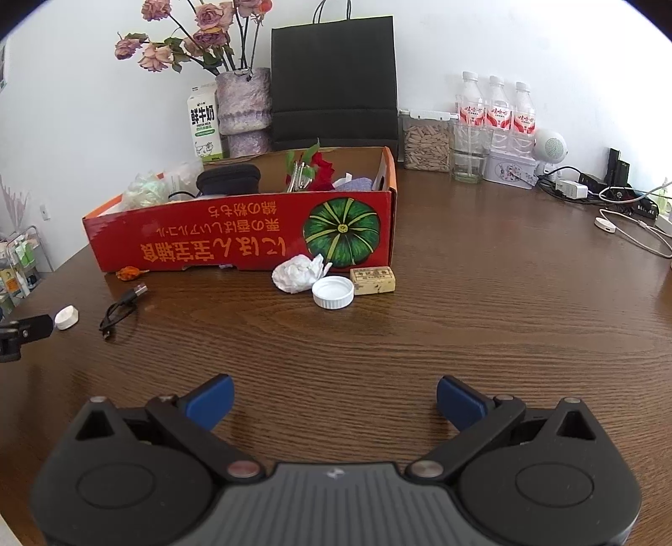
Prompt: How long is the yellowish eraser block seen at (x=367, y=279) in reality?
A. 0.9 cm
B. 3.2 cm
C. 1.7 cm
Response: B.

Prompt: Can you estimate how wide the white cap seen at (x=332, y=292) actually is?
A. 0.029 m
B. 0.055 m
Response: A.

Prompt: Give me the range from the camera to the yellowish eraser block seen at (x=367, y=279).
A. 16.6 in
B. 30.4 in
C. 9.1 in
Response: C.

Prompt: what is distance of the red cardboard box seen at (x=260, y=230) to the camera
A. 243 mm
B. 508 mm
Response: A.

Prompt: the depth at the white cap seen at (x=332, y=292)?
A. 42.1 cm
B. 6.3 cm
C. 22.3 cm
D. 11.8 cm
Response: C.

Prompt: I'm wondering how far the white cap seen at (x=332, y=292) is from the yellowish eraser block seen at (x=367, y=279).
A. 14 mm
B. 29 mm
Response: B.

